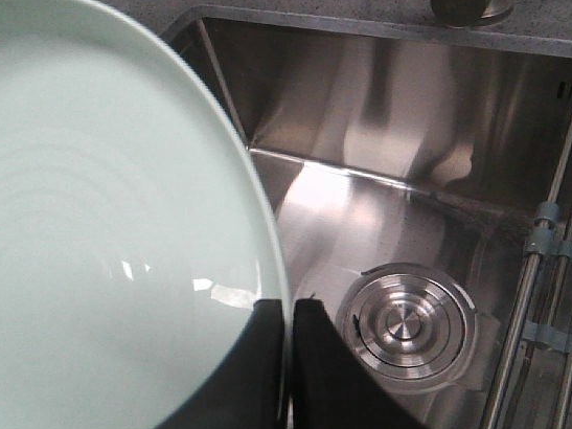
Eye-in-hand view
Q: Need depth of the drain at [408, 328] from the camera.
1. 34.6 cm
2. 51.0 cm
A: 2
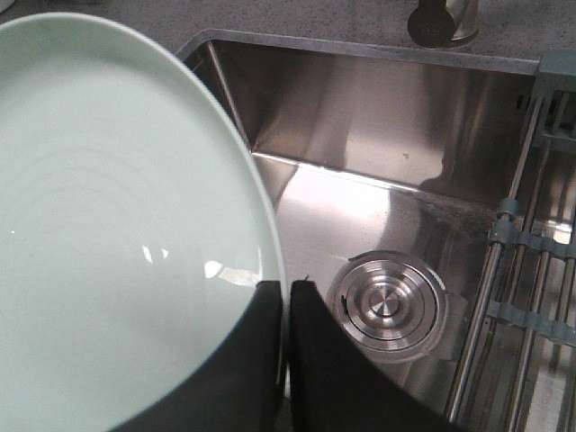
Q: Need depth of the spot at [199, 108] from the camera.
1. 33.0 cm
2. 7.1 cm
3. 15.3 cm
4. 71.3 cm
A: 3
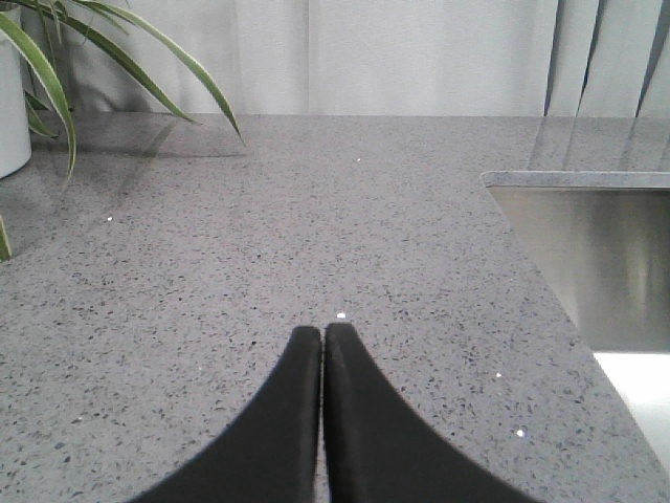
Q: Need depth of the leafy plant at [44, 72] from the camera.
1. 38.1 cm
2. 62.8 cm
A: 1
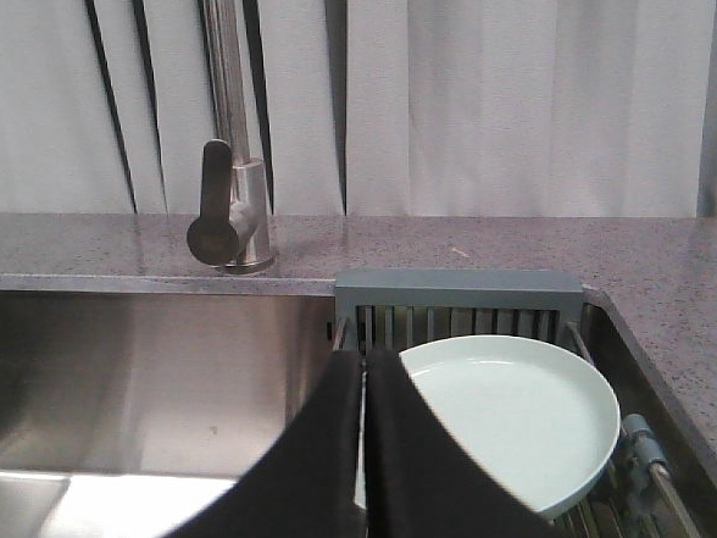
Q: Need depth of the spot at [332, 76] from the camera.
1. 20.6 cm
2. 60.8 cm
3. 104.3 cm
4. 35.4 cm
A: 2
